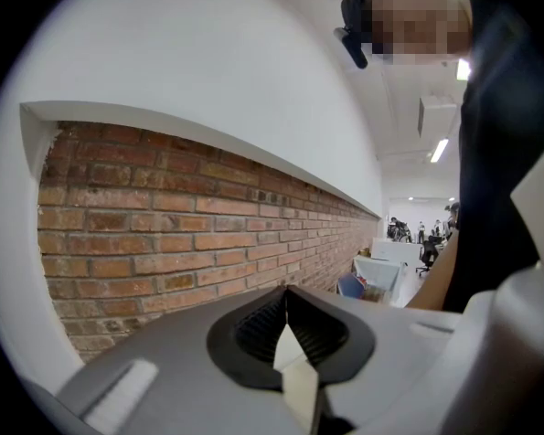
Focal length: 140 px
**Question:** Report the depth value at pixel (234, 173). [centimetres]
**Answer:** It's 47.6 centimetres away.

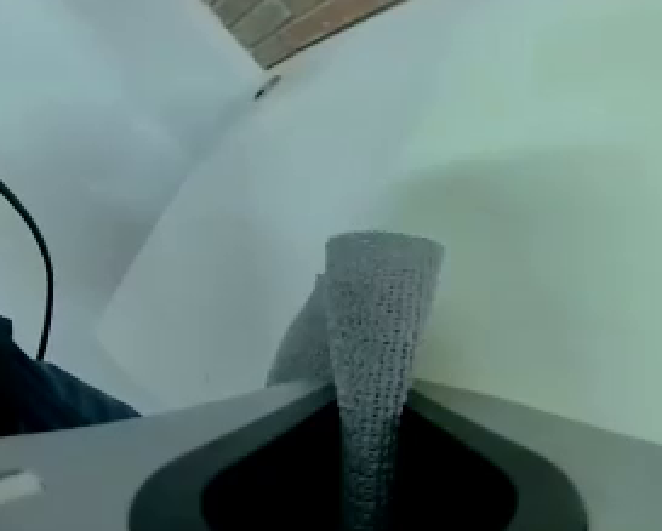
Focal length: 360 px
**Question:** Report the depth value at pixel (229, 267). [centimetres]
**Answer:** It's 39.1 centimetres away.

